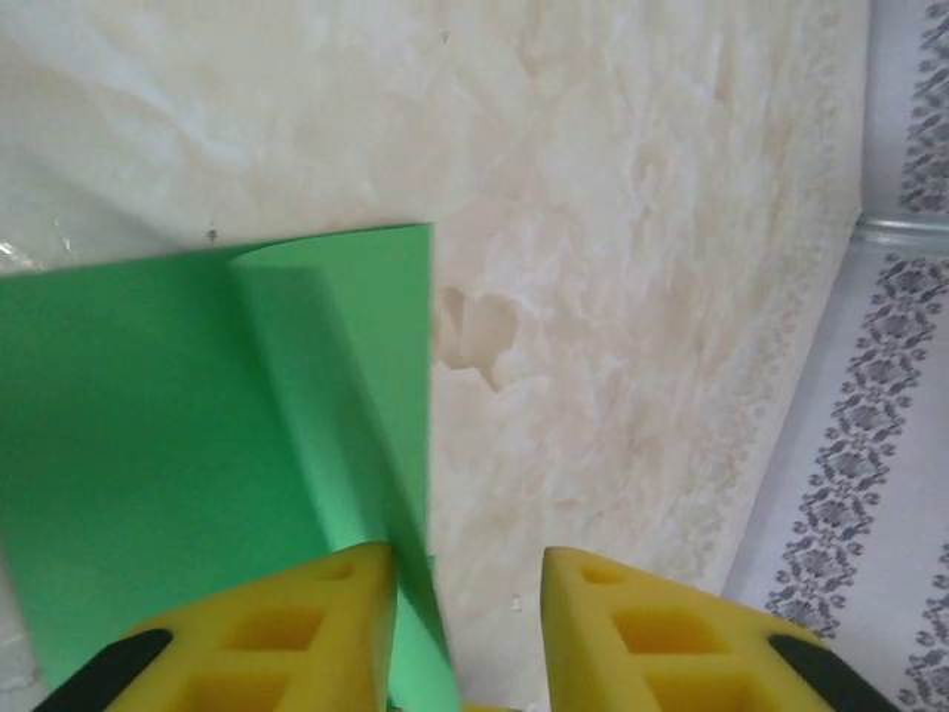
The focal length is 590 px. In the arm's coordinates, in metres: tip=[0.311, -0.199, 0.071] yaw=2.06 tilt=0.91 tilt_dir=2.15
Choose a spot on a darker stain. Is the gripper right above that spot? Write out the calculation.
Darker stain: pixel (475, 334)
Going straight down, the gripper lands at: (265, 459)
Offset right in the image ≈ 0.072 m
Offset up in the image ≈ 0.008 m
Image right, in the arm's axes = (cos(yaw), sin(yaw)) = (cos(2.06), sin(2.06)) = (-0.470, 0.883)
Image up, in the arm's axes = (-sin(yaw), cos(yaw)) = (-0.883, -0.470)
Move = offset right * image right + offset up * image up = 0.072 * (-0.470, 0.883) + 0.008 * (-0.883, -0.470) = (-0.041, 0.060) m
Target = tip + move = (0.311, -0.199) + (-0.041, 0.060) = (0.270, -0.139) m
Length of the move = sqrt((-0.041)^2 + 0.060^2) = 0.073 m
Lined up (within 0.02 m)? 0.073 >= 0.02, so no
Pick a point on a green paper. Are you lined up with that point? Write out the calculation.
Green paper: pixel (150, 447)
Going straight down, the gripper lands at: (265, 459)
Offset right in the image ≈ -0.022 m
Offset up in the image ≈ 0.013 m
Image right, in the arm's axes = (cos(yaw), sin(yaw)) = (cos(2.06), sin(2.06)) = (-0.470, 0.883)
Image up, in the arm's axes = (-sin(yaw), cos(yaw)) = (-0.883, -0.470)
Move = offset right * image right + offset up * image up = -0.022 * (-0.470, 0.883) + 0.013 * (-0.883, -0.470) = (-0.001, -0.026) m
Target = tip + move = (0.311, -0.199) + (-0.001, -0.026) = (0.310, -0.225) m
Length of the move = sqrt((-0.001)^2 + (-0.026)^2) = 0.026 m
Lined up (within 0.02 m)? 0.026 >= 0.02, so no
